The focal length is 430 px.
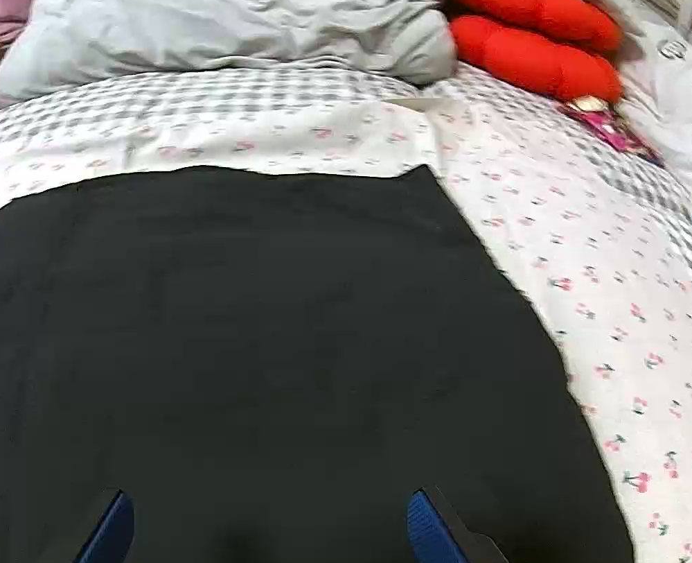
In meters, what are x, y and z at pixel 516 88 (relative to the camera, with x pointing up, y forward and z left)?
(0.358, 0.675, -0.313)

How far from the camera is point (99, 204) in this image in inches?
12.78

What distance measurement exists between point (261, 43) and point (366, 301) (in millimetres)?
514

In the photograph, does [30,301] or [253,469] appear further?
[30,301]

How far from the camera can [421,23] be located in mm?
636

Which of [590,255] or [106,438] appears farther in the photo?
[590,255]

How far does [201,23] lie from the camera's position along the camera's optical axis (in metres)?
0.549

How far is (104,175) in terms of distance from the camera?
0.369 m

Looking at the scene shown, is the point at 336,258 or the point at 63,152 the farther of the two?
the point at 63,152

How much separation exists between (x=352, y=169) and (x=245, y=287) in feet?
0.653

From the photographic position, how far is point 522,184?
39.4cm

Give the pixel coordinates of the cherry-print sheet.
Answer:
[652, 392]

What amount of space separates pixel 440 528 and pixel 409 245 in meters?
0.224

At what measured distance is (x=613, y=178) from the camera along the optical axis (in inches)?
19.29

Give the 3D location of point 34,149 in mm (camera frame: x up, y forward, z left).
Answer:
(171, 374, 333)

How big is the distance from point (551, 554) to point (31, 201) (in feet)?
1.565

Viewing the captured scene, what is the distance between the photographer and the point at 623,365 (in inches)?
9.73

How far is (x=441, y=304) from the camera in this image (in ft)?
0.821
